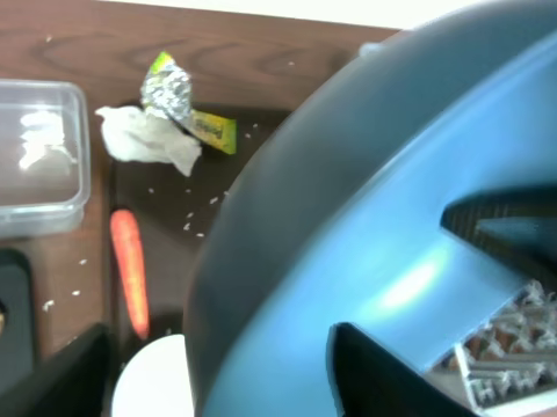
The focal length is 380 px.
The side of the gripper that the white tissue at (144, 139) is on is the left.
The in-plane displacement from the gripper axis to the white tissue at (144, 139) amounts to 9.5 centimetres left and 5.2 centimetres down.
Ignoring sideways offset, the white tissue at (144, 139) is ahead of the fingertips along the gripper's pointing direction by 37.2 centimetres.
